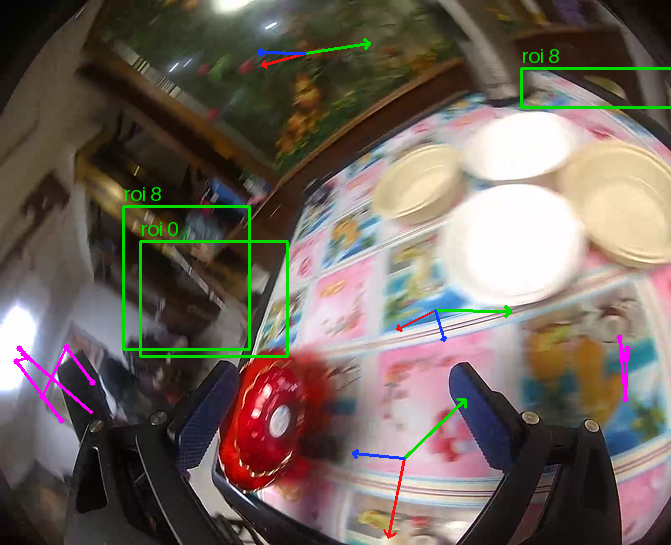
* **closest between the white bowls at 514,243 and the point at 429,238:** The white bowls at 514,243
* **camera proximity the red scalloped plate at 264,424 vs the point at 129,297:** The red scalloped plate at 264,424
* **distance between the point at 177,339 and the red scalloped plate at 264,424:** 133.2 inches
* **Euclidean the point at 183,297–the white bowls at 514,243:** 161.8 inches
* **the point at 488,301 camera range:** 6.7 inches
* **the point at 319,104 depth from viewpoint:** 44.0 inches
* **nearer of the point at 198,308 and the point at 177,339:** The point at 177,339
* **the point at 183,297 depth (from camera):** 134.1 inches
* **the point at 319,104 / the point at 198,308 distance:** 133.6 inches
